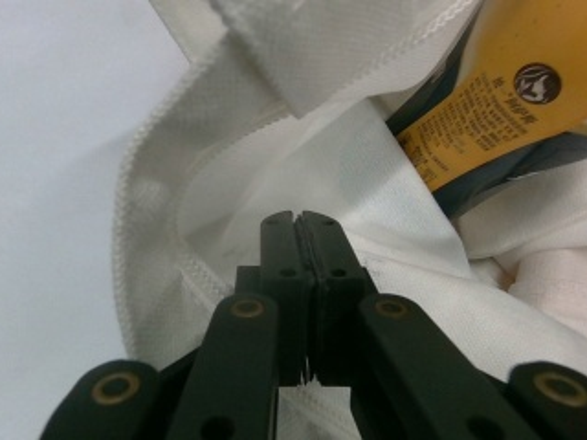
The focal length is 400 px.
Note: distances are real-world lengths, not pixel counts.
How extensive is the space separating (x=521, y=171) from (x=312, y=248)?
0.084m

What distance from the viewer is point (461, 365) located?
6.0cm

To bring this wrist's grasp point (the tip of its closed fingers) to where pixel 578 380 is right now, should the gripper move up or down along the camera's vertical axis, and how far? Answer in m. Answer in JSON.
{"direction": "down", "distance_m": 0.017}

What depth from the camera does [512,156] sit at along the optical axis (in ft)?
0.417

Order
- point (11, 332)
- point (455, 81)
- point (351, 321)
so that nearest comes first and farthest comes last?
1. point (351, 321)
2. point (455, 81)
3. point (11, 332)

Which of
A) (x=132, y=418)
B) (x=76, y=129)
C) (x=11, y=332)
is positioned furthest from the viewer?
(x=76, y=129)

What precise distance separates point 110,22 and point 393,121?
15.6cm

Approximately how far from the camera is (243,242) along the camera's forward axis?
0.159 metres

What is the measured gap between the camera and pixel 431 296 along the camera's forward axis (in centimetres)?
12.2

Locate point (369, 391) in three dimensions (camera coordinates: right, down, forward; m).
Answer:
(0.014, 0.031, 0.073)

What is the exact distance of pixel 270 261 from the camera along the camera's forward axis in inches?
3.41

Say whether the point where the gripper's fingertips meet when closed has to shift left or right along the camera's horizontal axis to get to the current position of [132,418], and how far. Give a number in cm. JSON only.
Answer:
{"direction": "left", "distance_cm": 2.1}

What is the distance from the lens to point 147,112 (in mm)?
194

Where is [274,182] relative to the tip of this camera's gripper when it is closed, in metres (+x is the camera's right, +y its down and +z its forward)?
(-0.008, -0.021, 0.046)

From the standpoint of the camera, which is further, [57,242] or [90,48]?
[90,48]

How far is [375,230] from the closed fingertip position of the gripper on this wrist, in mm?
50

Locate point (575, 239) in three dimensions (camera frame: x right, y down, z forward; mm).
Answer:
(111, 8, 167)

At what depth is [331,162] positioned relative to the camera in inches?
6.28

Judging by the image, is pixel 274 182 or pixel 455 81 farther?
pixel 274 182

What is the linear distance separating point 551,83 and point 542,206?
0.087 m

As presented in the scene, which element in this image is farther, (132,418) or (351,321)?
(351,321)

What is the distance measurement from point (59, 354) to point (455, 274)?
15.7 cm

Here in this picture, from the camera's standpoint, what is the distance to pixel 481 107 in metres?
0.119

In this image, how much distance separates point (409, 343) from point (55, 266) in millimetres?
157

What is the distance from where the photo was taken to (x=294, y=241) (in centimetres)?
9.6

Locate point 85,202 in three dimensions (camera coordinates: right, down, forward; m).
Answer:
(-0.096, -0.008, 0.174)

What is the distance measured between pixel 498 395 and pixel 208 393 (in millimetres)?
38
